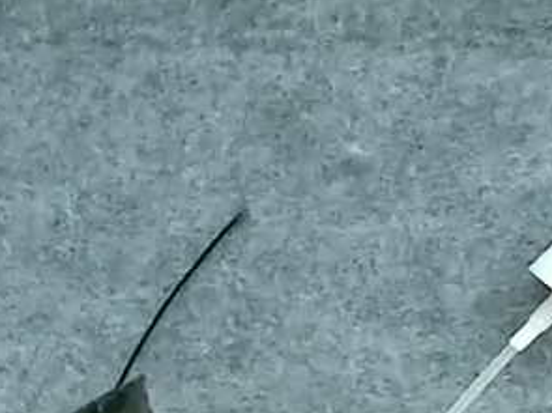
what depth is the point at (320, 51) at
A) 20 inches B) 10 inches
B) 10 inches
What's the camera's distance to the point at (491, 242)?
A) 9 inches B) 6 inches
A) 9 inches
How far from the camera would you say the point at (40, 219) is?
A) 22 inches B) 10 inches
B) 10 inches
